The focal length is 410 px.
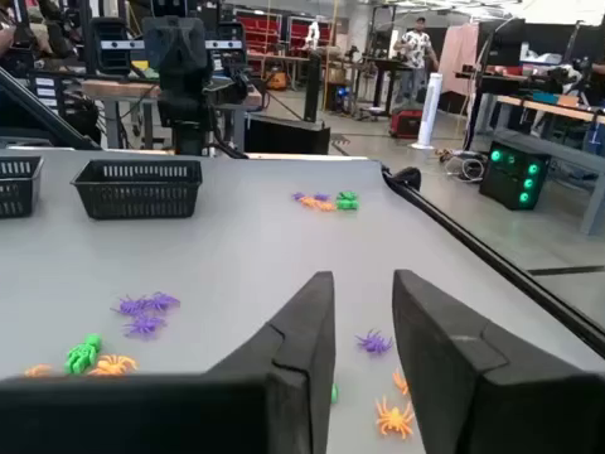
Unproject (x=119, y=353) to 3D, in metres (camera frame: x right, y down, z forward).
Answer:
(-0.140, 0.097, 0.319)

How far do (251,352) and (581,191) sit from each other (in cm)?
449.6

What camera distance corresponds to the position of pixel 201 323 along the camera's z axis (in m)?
0.360

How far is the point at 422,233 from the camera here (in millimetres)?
580

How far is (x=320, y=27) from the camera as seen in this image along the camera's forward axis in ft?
14.201

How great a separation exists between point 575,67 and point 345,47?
2.285m

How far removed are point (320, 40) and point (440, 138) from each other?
68.63 inches

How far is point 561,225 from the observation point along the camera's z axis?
3004mm

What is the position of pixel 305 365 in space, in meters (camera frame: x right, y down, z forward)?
(0.001, 0.021, 0.061)

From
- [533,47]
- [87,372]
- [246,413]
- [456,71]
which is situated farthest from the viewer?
[456,71]

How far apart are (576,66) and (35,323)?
3.582 metres

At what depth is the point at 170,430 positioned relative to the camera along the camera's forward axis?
0.037m

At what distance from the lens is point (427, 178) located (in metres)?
3.938

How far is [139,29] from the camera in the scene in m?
0.588

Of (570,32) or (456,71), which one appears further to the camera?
(456,71)

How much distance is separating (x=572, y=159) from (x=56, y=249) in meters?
3.317

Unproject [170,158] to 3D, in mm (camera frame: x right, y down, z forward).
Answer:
(-227, -119, 719)

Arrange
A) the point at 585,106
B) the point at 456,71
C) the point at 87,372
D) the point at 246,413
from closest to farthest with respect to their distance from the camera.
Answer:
1. the point at 246,413
2. the point at 87,372
3. the point at 585,106
4. the point at 456,71

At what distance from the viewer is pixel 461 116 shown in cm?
451.5

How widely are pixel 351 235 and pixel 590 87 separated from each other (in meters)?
3.020

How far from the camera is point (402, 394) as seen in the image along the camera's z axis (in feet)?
0.981

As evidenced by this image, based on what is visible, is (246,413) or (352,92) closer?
(246,413)

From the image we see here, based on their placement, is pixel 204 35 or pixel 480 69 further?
pixel 480 69
